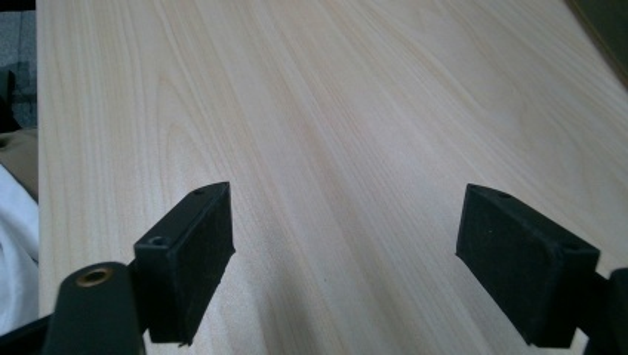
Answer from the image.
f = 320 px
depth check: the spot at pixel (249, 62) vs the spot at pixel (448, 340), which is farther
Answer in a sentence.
I'd go with the spot at pixel (249, 62).
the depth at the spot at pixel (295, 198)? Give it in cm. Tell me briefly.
Roughly 15.1 centimeters from the viewpoint.
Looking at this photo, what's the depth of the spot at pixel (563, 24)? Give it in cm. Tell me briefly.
21.6 centimeters or so.
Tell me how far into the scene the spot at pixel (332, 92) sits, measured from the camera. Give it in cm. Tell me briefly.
Maybe 18.6 centimeters.
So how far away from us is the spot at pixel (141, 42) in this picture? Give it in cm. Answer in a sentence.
The spot at pixel (141, 42) sits about 21.1 centimeters away.
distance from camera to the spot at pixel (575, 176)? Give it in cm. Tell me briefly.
Approximately 15.6 centimeters.
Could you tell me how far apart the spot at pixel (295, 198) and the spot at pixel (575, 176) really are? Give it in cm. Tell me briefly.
13.7 centimeters or so.
